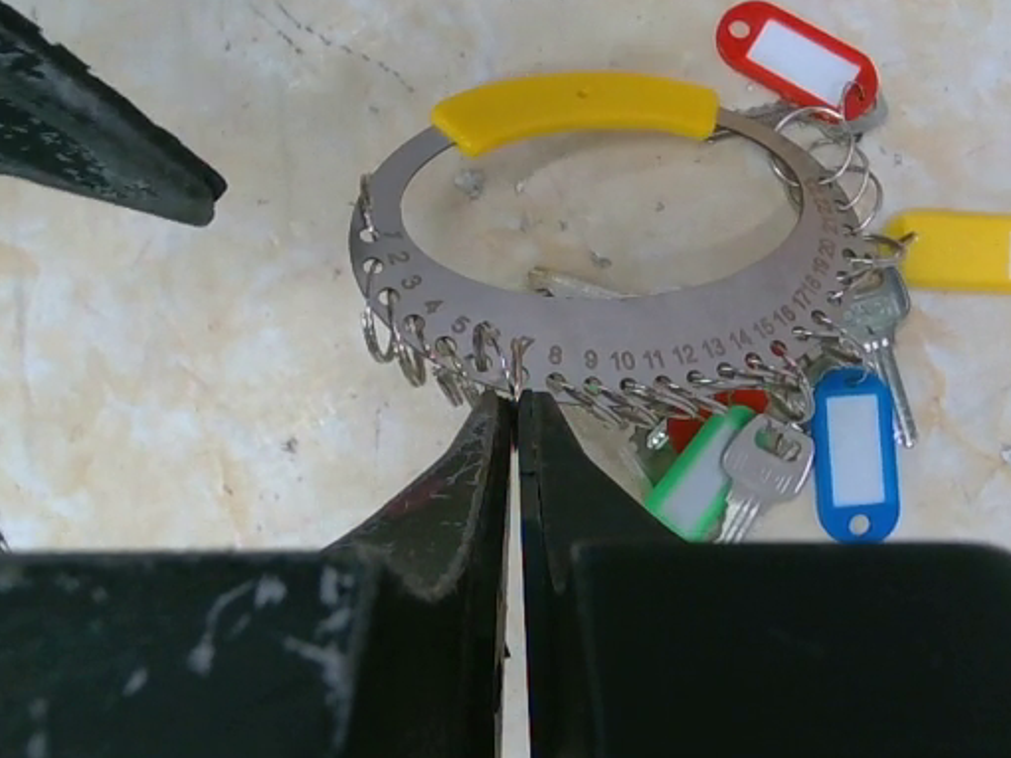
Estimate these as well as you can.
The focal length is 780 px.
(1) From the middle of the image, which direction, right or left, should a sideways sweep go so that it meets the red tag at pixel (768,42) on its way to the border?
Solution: right
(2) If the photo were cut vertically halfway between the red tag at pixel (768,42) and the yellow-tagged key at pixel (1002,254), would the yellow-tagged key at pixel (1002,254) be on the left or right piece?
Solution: right
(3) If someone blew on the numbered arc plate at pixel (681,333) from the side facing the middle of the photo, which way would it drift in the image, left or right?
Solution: right
